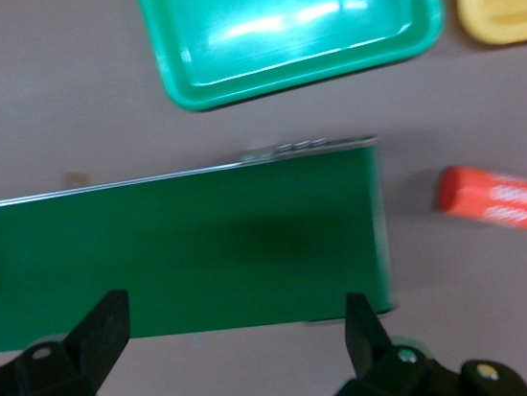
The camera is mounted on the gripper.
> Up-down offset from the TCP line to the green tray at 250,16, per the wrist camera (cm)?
17.9 centimetres up
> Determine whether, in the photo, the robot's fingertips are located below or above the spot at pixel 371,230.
below
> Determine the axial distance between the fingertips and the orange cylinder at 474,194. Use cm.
approx. 16.6 centimetres
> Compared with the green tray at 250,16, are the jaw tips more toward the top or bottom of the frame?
bottom
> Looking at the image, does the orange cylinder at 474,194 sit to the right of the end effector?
yes
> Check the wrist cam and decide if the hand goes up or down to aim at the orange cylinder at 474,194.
up
